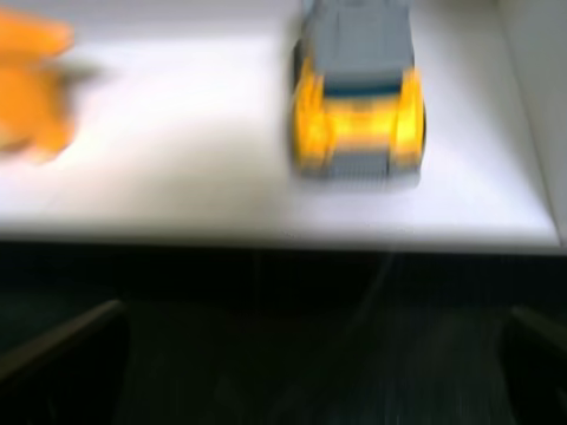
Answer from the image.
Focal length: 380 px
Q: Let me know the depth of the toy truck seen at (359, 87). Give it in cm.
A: Somewhere near 15.0 cm.
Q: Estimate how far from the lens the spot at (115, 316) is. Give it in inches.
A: 3.7 in, roughly.
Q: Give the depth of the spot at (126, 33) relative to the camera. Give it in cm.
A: It's 26.6 cm away.
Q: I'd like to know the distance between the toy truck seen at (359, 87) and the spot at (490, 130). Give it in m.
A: Best guess: 0.092 m.
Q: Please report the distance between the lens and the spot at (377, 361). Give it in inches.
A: It's roughly 9.4 in from the lens.
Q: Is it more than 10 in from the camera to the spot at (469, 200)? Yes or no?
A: no
